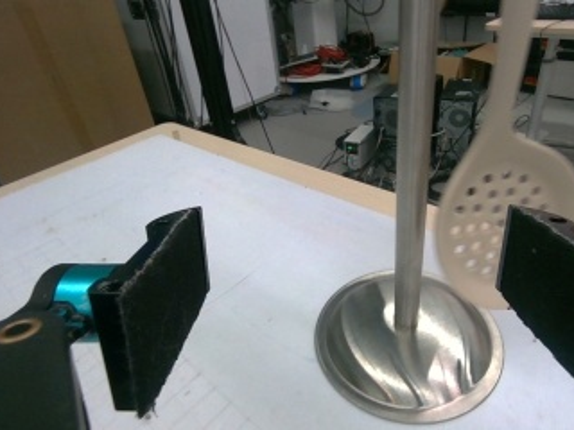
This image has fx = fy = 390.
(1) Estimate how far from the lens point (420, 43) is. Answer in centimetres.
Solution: about 18.2 cm
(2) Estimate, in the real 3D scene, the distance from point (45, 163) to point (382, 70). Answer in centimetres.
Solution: about 249.7 cm
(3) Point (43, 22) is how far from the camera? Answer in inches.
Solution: about 67.0 in
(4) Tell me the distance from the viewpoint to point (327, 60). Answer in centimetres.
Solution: about 298.8 cm
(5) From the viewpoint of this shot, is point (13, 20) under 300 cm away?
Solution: yes
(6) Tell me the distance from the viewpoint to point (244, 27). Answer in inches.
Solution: about 94.5 in
